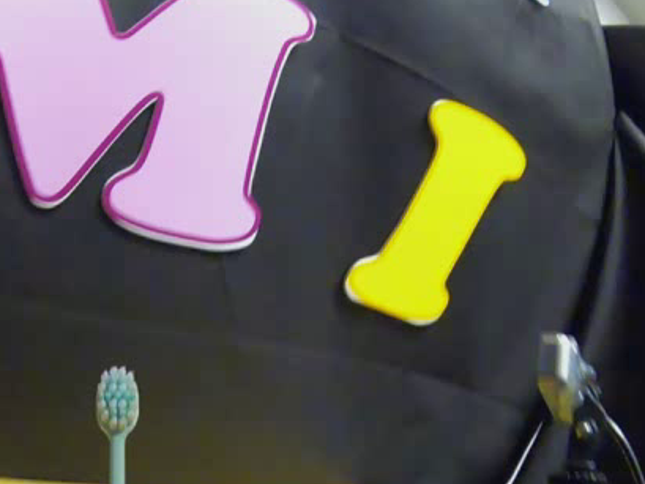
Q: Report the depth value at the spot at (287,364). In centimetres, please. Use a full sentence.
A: The camera sees the spot at (287,364) at a depth of 52.4 cm.
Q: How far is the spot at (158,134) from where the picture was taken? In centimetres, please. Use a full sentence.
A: The spot at (158,134) appears at a camera distance of 40.1 cm.
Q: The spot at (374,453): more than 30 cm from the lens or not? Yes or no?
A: yes
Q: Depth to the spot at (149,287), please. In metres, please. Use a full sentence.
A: From where the picture was taken, the spot at (149,287) is about 0.423 m away.
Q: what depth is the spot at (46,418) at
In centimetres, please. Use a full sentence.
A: The spot at (46,418) appears at a camera distance of 39.1 cm.
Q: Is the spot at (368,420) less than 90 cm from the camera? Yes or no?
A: yes
